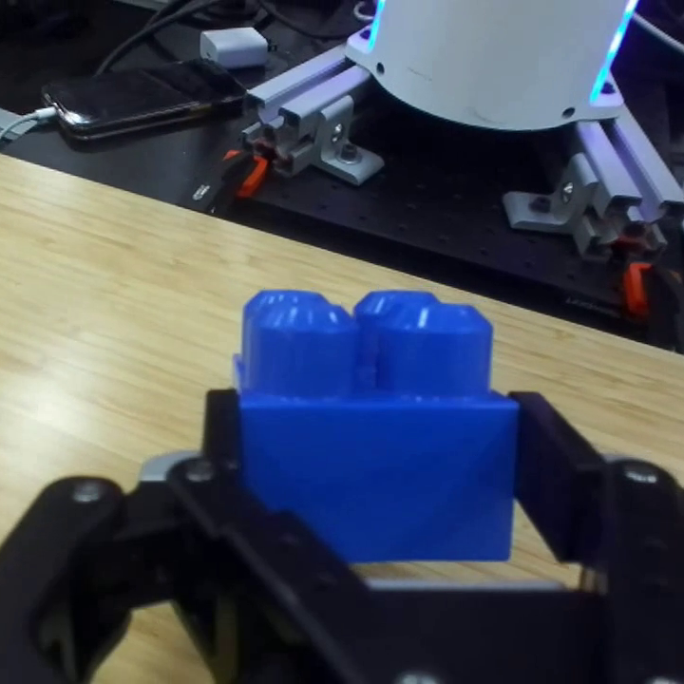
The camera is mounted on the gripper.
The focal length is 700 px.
Looking at the picture, what's the actual width of the blue square building block near (379, 476), in cm?
Answer:
6.0 cm
For this image, determine the depth of the blue square building block near (379, 476). (in cm)
Answer:
15.1 cm
